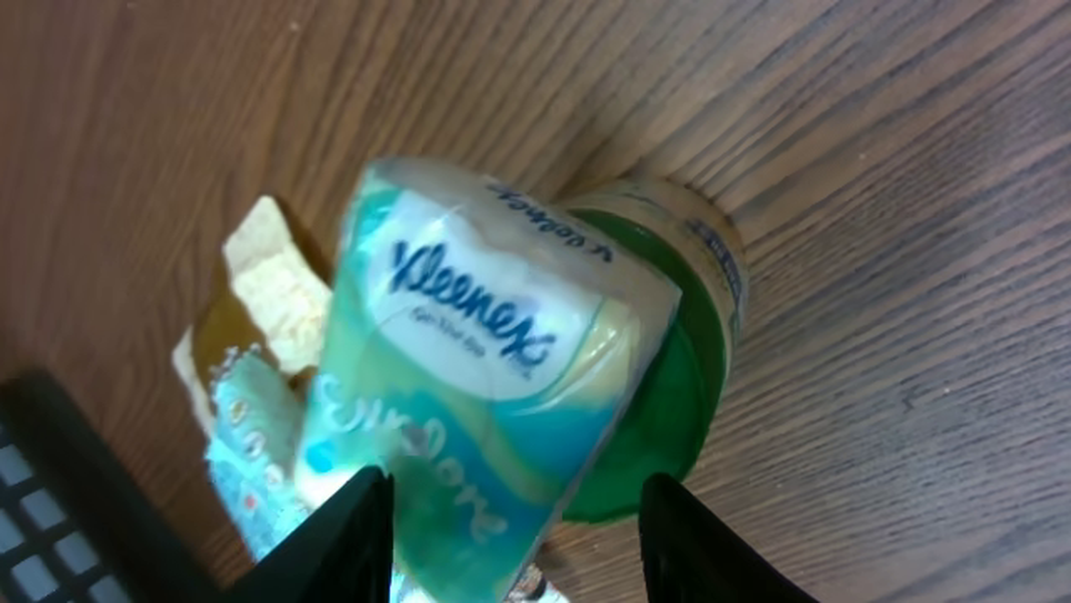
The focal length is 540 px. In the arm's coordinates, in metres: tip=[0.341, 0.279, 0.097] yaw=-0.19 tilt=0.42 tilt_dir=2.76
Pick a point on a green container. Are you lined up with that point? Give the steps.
Green container: at (671, 402)
Spot straight below the gripper: (529, 498)
Gap right in the image ≈ 0.019 m
Gap up in the image ≈ 0.013 m
Image right, in the arm's axes = (cos(yaw), sin(yaw)) = (cos(-0.19), sin(-0.19)) = (0.982, -0.189)
Image up, in the arm's axes = (-sin(yaw), cos(yaw)) = (0.189, 0.982)
Move = gap right × image right + gap up × image up = 0.019 × (0.982, -0.189) + 0.013 × (0.189, 0.982) = (0.021, 0.009) m
Goal = tip + move = (0.341, 0.279) + (0.021, 0.009) = (0.362, 0.288) m
Distance to move = √(0.021² + 0.009²) = 0.023 m
Lined up (within 0.02 m)? 0.023 ≥ 0.02, so no
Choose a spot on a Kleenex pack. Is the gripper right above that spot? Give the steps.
Kleenex pack: at (477, 362)
Spot straight below the gripper: (529, 498)
Gap right in the image ≈ -0.005 m
Gap up in the image ≈ 0.028 m
Image right, in the arm's axes = (cos(yaw), sin(yaw)) = (cos(-0.19), sin(-0.19)) = (0.982, -0.189)
Image up, in the arm's axes = (-sin(yaw), cos(yaw)) = (0.189, 0.982)
Move = gap right × image right + gap up × image up = -0.005 × (0.982, -0.189) + 0.028 × (0.189, 0.982) = (0.000, 0.028) m
Goal = tip + move = (0.341, 0.279) + (0.000, 0.028) = (0.341, 0.307) m
Distance to move = √(0.000² + 0.028²) = 0.028 m
Lined up (within 0.02 m)? 0.028 ≥ 0.02, so no
